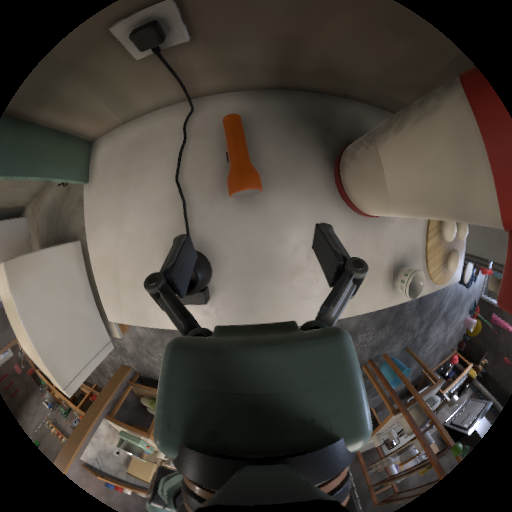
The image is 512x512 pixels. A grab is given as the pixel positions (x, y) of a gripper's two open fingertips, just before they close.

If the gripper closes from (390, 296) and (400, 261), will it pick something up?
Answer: No

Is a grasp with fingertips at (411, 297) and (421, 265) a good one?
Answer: No

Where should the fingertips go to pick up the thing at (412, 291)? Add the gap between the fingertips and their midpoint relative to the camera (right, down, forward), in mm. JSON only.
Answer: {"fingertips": [[400, 298], [414, 263]], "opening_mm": 88, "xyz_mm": [349, 58, 292]}

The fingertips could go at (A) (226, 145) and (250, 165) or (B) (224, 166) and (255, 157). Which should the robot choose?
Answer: B

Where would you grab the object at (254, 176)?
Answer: [[221, 158], [254, 151]]

